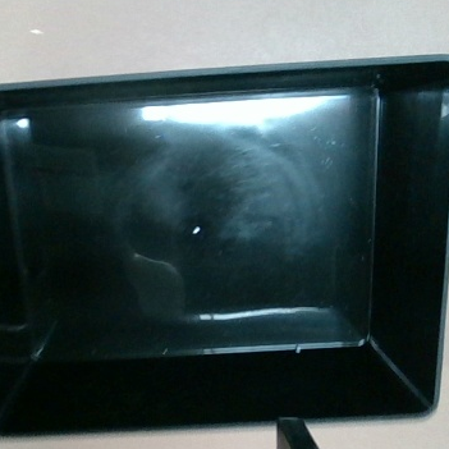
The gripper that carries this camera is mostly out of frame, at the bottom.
1. What distance along the pointing axis separates the jaws from the box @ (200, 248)?
A) 10 inches
B) 6 inches
A
2. Does the box lie on the left-hand or right-hand side of the gripper?
A) left
B) right
B
3. If I want the jaws centered on the box vertically in the wrist view, how far up or down do I go?
A) 1 inch down
B) 1 inch up
B
